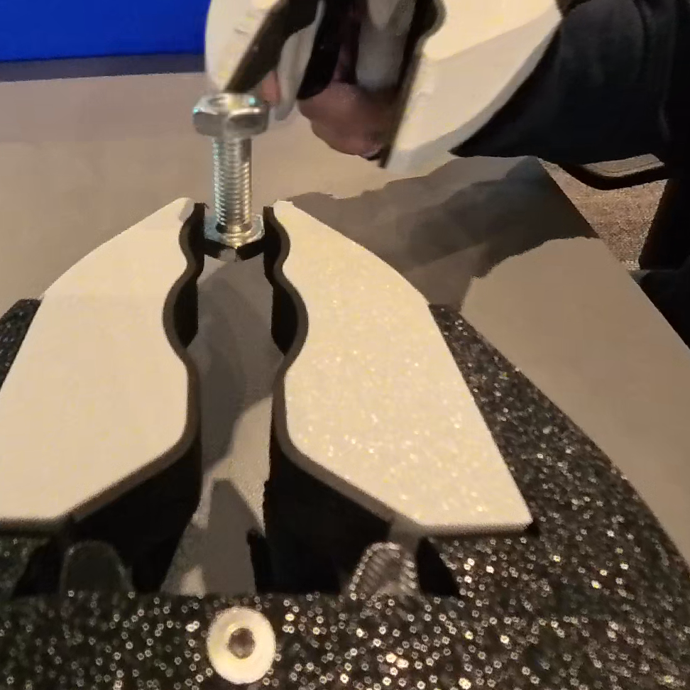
At what distance from the camera does the nut at (233, 234) appear? Report lengths in metres.
Answer: 0.120 meters
Is the spot at (654, 275) located more distant from the camera compared to the spot at (356, 509)?
Answer: yes
is the spot at (36, 200) nearer to camera compared to the spot at (368, 439)
Answer: no
What is the true 3D distance from the nut at (233, 234) to the spot at (368, 439)? Report lengths in metres.
Answer: 0.061 meters
From where this photo was taken, how far away is the spot at (232, 124)? Report lengths in metres.
Answer: 0.101 meters
